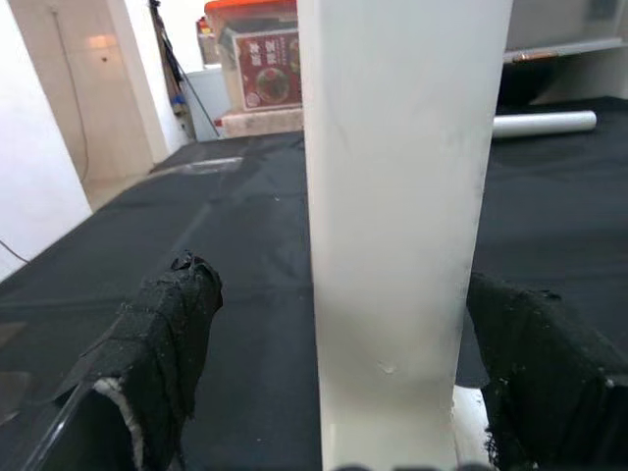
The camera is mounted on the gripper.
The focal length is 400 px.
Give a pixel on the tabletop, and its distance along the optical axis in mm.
(260,255), 320 mm
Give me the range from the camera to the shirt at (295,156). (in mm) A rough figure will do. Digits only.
not in the image
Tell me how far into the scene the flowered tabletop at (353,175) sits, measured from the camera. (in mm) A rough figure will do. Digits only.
not visible
